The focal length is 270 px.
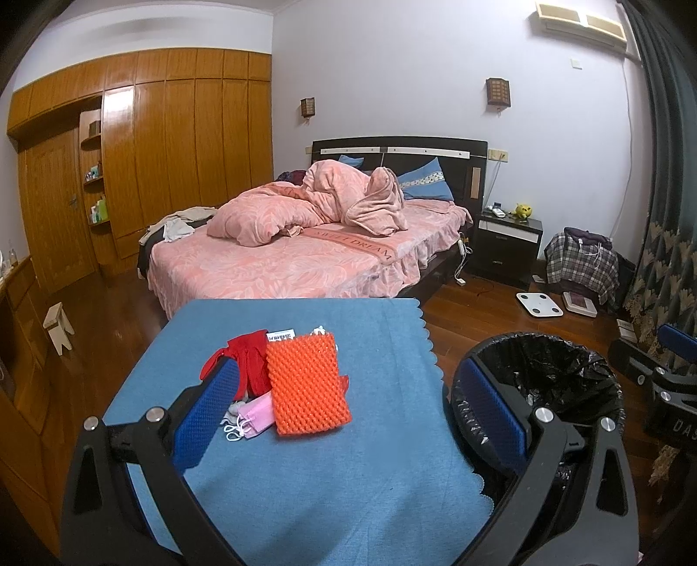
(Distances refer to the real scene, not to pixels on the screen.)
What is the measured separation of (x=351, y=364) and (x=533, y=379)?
396 millimetres

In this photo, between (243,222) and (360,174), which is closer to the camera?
(243,222)

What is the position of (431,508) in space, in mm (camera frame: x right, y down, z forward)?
(91, 252, 215)

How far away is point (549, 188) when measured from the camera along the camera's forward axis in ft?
5.118

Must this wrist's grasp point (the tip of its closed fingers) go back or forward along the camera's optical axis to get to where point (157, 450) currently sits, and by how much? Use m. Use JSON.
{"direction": "back", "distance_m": 0.081}

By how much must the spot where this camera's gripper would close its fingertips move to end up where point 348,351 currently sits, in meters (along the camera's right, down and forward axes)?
(-0.004, 0.082, 0.345)

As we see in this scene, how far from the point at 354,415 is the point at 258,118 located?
3813 mm

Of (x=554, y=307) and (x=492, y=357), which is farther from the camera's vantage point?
(x=554, y=307)

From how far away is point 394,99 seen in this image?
81.17 inches

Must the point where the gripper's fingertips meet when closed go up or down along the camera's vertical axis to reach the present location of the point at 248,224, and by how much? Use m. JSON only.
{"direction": "up", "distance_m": 0.306}

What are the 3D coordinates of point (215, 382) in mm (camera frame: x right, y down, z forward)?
(-52, 37, 89)

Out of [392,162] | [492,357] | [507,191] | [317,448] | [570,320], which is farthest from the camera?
[392,162]

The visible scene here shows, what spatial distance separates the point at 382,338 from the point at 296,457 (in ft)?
0.929

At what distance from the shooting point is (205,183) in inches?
108.24

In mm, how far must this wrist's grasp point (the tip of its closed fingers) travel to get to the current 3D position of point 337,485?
233

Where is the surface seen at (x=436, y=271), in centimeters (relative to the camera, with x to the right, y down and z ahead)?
(50.0, -8.9, 150.7)

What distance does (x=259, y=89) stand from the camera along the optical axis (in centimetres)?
276.9

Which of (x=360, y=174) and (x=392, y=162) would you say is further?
(x=392, y=162)

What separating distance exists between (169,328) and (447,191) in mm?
1965

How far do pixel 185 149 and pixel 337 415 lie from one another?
3.294m

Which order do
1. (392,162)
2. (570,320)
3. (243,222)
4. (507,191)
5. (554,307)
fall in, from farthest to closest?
(392,162) > (507,191) > (554,307) > (570,320) > (243,222)

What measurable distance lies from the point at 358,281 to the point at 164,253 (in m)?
1.032

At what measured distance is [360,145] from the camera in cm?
246.3

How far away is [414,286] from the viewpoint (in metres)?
1.287

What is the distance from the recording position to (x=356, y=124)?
242.8 centimetres

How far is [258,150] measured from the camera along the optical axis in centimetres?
319.5

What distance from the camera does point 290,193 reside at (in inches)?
56.41
